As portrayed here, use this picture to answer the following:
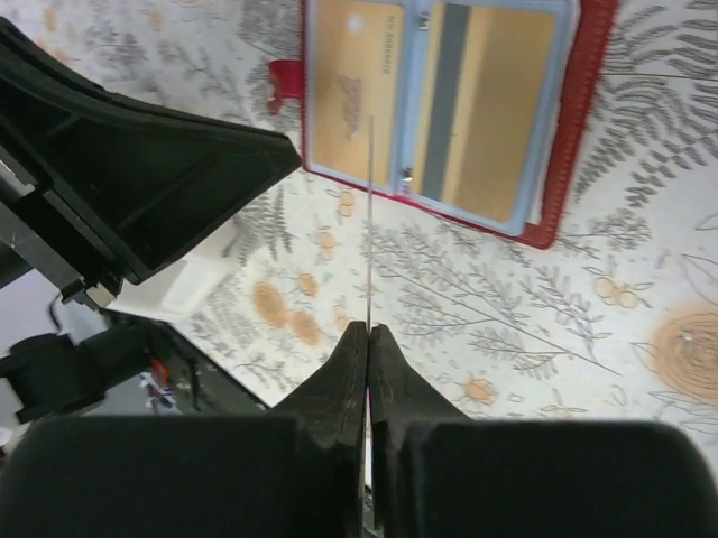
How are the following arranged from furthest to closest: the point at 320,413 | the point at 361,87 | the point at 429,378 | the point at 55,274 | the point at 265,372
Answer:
the point at 265,372 > the point at 429,378 > the point at 361,87 > the point at 55,274 > the point at 320,413

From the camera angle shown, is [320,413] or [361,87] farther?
[361,87]

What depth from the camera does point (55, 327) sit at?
0.79m

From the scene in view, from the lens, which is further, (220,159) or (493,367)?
(493,367)

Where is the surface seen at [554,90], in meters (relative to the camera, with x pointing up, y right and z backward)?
(0.069, 0.076, -0.185)

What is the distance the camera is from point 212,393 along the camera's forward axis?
20.14 inches

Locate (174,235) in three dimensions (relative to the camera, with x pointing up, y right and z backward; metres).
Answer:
(0.014, -0.077, -0.204)

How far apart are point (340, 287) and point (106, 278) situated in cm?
16.3

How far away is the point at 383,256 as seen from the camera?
0.29 meters

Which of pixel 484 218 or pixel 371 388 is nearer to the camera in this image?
pixel 371 388

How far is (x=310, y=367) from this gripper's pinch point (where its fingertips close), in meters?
0.24

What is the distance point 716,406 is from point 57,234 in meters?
0.27

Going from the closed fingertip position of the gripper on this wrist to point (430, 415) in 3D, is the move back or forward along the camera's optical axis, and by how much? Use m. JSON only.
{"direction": "back", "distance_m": 0.070}

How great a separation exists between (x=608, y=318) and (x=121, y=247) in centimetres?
20.6

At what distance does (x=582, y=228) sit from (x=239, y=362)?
0.34 meters

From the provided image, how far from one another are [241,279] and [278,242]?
68 millimetres

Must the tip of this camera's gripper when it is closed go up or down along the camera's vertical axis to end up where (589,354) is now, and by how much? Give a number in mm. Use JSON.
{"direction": "down", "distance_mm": 21}

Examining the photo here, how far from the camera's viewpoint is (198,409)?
546 millimetres

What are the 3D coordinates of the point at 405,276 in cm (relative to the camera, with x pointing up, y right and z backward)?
(-0.4, 2.7, -28.3)

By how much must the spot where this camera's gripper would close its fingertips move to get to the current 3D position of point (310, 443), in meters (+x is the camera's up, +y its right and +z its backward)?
(0.006, -0.007, 0.110)

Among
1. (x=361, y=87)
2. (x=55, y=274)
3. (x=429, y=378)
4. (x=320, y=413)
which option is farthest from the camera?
(x=429, y=378)

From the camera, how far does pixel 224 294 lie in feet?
1.40

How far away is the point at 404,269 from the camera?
0.28 m

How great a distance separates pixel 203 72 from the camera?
1.113 ft

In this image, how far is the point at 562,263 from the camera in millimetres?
218

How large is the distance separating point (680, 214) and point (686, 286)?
3.0 centimetres

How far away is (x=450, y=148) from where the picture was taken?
8.76 inches
